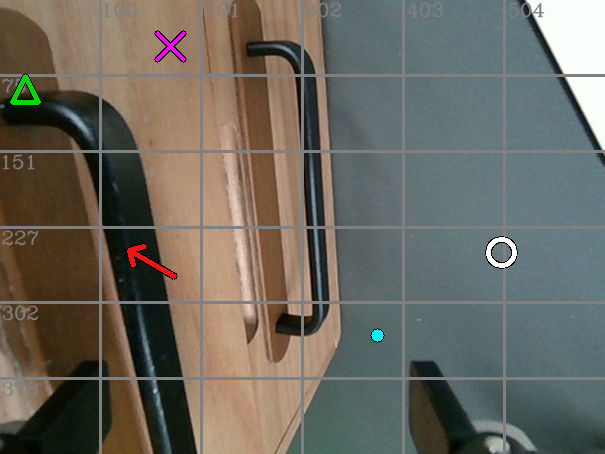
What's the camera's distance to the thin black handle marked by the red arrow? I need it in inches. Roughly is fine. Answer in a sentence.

The camera is 5 in from the thin black handle marked by the red arrow.

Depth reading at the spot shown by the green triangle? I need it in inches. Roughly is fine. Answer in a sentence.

The camera is 5 in from the spot shown by the green triangle.

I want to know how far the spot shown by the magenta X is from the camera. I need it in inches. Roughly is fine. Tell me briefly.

Looks like 8 in.

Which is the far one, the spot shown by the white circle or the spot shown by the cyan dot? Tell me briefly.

Looks like the spot shown by the cyan dot.

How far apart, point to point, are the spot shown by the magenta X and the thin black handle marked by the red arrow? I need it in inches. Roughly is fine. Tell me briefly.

Somewhere around 4 in.

